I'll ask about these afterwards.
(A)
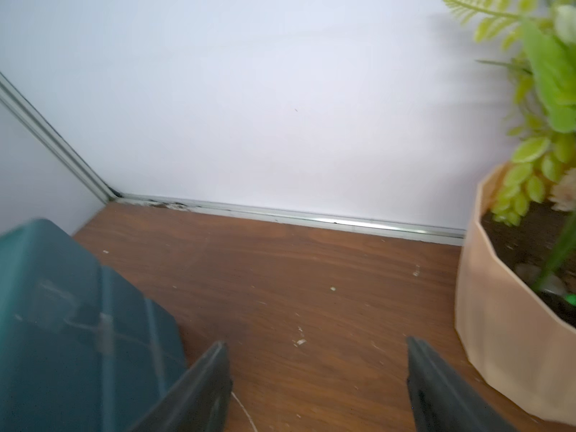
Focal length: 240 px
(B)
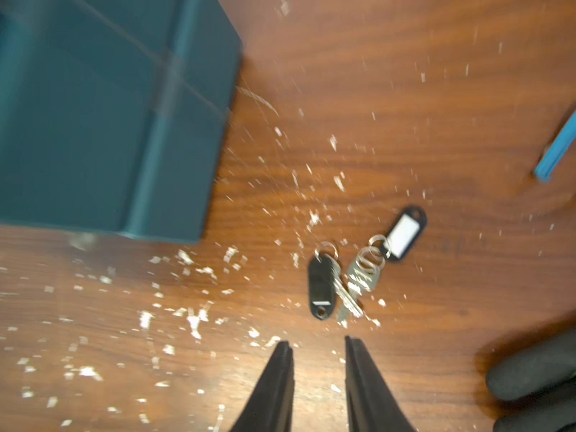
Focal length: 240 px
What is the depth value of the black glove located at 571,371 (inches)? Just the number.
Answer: 5.4
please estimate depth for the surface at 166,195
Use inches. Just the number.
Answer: 7.9
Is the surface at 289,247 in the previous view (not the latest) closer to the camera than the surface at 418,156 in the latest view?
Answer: no
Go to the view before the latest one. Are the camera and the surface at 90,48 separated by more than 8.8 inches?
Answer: yes
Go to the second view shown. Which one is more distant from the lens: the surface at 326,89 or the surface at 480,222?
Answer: surface at 326,89
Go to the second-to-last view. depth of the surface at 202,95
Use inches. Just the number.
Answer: 14.6
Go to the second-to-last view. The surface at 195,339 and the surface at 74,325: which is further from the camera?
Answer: surface at 195,339
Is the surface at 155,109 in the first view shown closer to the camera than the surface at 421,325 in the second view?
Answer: no
